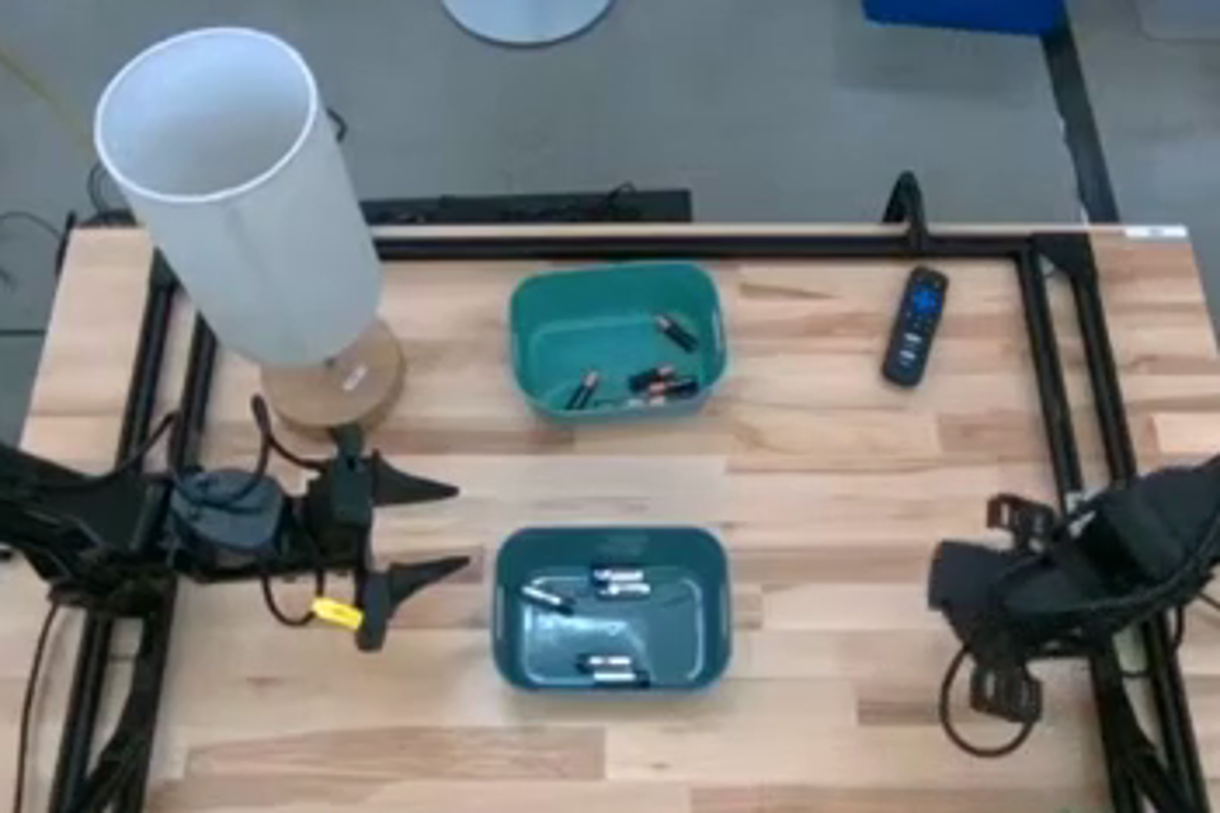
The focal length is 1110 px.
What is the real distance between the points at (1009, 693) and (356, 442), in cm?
55.0
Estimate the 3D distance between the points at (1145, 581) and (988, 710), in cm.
18.5
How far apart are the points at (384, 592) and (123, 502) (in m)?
0.20
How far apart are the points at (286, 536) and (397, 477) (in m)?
0.10
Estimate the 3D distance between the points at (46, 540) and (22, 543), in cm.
1.7
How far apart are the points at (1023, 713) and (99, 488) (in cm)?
71.4
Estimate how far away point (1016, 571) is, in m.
0.78
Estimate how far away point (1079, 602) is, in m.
0.75
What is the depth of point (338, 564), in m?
0.87
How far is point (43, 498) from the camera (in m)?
0.79
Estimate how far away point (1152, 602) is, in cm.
72.8
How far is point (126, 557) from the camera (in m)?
0.82
